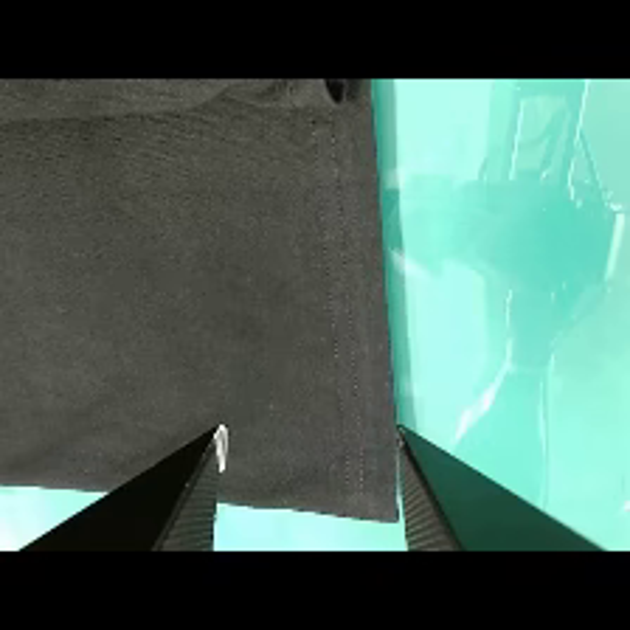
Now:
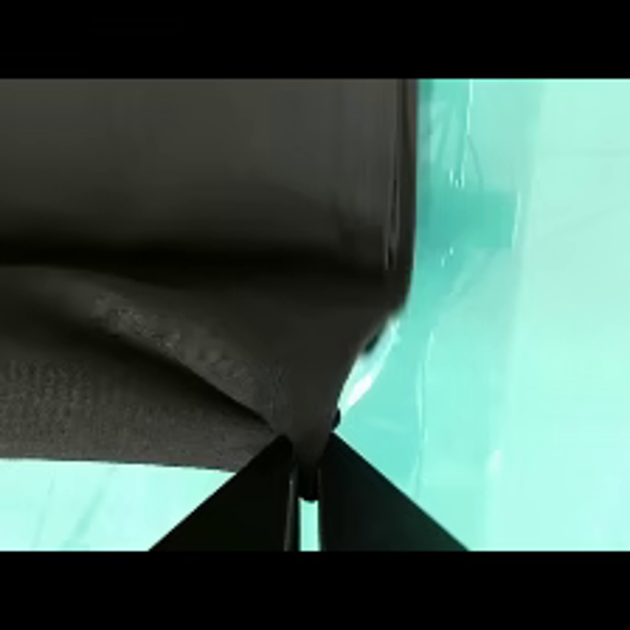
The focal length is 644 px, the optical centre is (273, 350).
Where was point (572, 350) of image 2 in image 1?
out of view
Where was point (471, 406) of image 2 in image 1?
[608, 438]
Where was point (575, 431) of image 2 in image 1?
out of view
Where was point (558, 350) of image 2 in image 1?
out of view
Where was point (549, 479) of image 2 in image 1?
out of view
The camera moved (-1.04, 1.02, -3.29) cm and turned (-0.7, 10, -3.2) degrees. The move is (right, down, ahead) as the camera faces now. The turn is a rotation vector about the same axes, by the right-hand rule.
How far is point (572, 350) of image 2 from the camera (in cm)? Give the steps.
Same point in image 1: out of view, so can't triangulate
Estimated depth: about 28.0 cm
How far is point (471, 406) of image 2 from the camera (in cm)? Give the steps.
Same point in image 1: (608, 438)
Lens distortion: small
Corrected for the turn = (608, 438) rotated by (0.7, -10, 3.2) degrees = (471, 438)
Disparity in y = 438 - 406 = 32 px
Pixels from centre = 438 - 350 = 88 px
Depth = (focal length * move down - pixels from centre * move ahead) / disparity = (644 * 1.02 - 88 * (-3.29)) / 32 = (656.88 - (-289.52)) / 32 = 946.4 / 32 = 29.6 cm
